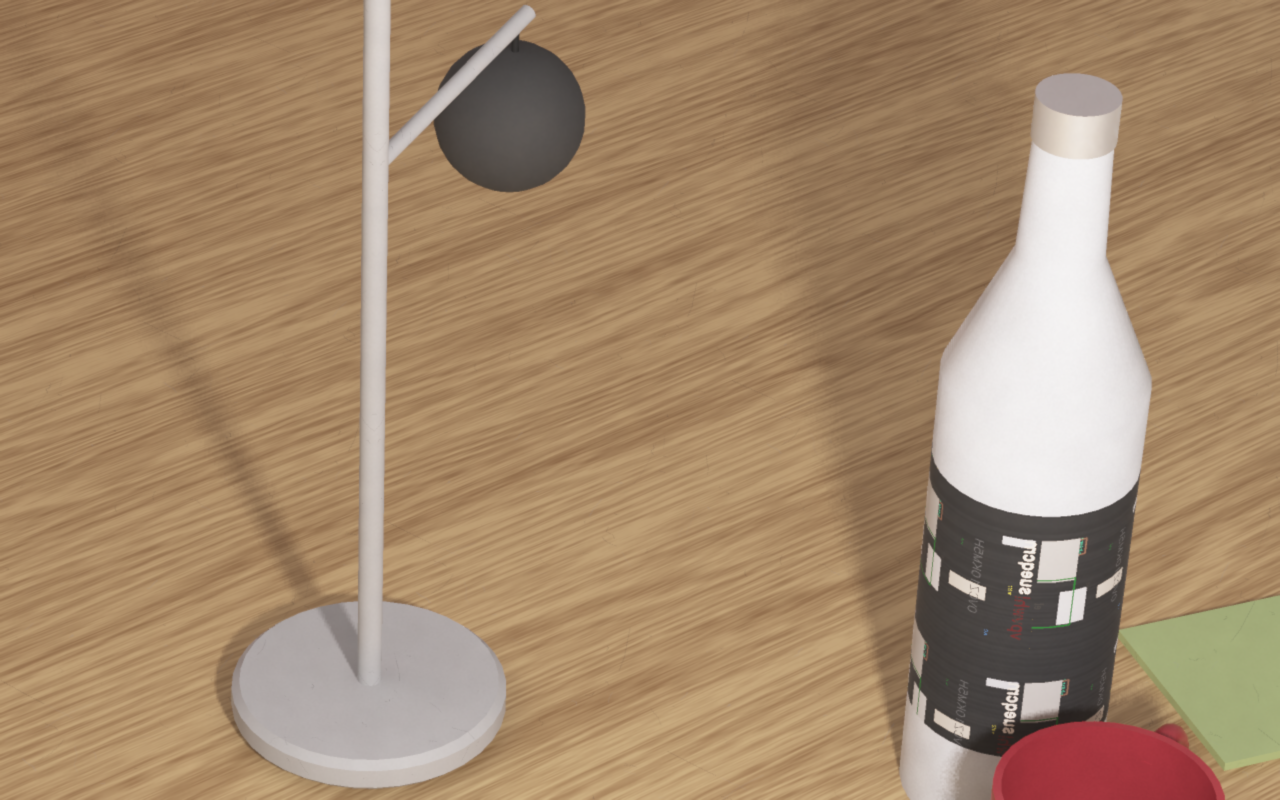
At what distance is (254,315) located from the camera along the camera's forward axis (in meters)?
1.866

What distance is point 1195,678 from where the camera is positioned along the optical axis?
1671 mm

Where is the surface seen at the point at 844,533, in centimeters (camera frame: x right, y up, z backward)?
(8.5, -5.5, -174.9)

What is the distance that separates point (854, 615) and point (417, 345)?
26.2 cm

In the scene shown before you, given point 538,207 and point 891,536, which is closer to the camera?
point 891,536

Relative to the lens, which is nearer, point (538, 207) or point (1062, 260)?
point (1062, 260)

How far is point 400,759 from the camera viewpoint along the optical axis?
5.221 ft

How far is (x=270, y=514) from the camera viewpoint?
5.715 feet

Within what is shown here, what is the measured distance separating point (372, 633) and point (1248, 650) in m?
0.353

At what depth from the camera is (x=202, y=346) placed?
184.4cm

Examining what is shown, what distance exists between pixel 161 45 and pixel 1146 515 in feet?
1.895

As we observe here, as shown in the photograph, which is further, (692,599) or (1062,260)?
(692,599)

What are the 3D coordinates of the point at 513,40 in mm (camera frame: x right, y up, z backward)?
(-46, 132, -1553)

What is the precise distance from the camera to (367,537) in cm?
158.8

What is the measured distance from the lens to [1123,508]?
4.992 feet

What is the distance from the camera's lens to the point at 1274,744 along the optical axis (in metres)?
1.639

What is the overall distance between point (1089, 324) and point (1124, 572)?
0.114 m

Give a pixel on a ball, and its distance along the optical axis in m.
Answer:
(513,120), 1.545 m
